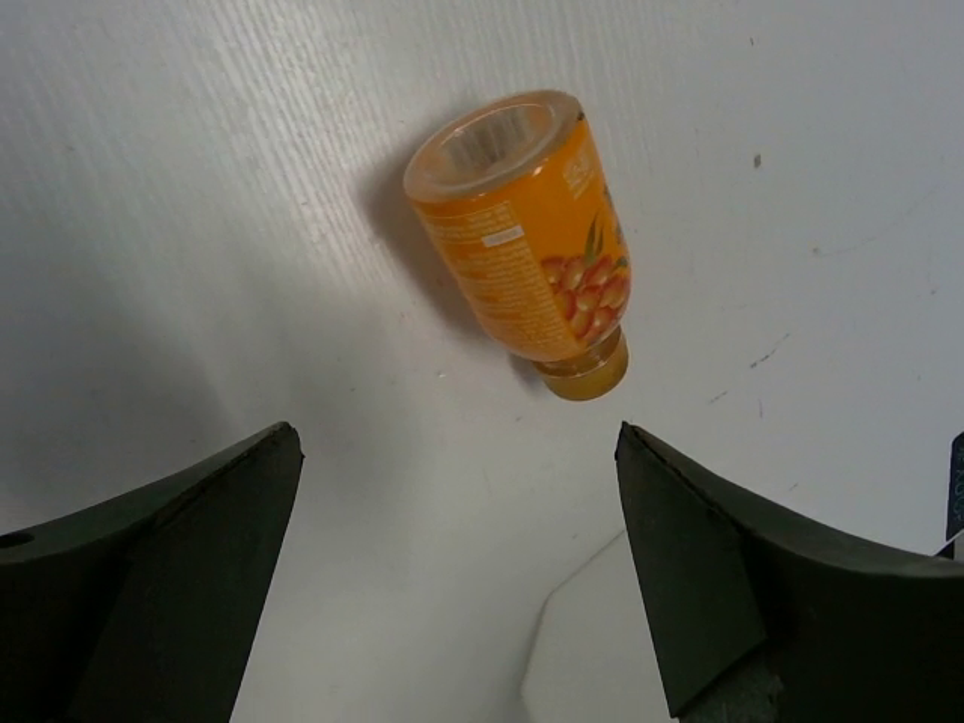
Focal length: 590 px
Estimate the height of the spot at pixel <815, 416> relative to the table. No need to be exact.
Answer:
0.00 m
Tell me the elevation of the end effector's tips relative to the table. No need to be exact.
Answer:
0.10 m
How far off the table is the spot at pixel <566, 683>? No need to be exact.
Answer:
0.04 m
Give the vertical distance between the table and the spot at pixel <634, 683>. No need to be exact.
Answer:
0.07 m
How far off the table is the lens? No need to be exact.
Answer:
0.23 m
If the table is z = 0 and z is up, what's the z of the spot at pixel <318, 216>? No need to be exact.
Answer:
0.00 m
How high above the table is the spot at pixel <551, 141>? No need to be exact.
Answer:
0.07 m
